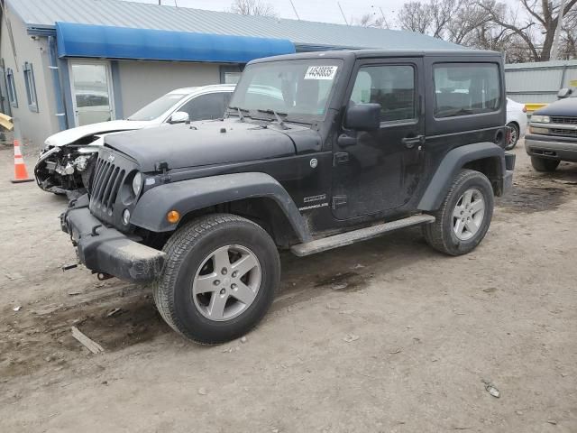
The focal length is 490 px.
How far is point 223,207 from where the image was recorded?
3.60 m

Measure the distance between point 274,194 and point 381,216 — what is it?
1.37 meters

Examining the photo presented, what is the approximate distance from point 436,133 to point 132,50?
10.8 m

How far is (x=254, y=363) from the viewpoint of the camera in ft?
10.7

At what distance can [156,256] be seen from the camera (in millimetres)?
3027

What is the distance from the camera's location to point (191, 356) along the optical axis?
334 centimetres

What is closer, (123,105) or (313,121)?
(313,121)

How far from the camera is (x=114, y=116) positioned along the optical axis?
1397 centimetres

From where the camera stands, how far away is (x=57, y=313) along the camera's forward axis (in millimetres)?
3994

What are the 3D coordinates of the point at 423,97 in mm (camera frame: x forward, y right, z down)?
(4516, 1249, -1099)

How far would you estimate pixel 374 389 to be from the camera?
2939 millimetres

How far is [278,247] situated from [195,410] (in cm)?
159

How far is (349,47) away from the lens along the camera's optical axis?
18.4 meters

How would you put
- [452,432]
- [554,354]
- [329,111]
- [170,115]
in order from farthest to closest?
[170,115] → [329,111] → [554,354] → [452,432]

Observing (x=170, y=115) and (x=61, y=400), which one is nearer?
(x=61, y=400)

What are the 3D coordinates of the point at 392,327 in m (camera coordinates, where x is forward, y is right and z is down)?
(3.68, 0.79, 0.84)

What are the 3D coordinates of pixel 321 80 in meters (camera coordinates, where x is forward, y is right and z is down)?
(4.09, 0.28, -1.14)

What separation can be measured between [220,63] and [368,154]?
478 inches

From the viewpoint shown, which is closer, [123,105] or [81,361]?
[81,361]

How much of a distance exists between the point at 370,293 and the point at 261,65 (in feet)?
8.06

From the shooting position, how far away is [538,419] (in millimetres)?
2672

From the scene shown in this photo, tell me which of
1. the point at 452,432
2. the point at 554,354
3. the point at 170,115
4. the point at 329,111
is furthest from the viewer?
the point at 170,115

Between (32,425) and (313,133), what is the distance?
8.91ft
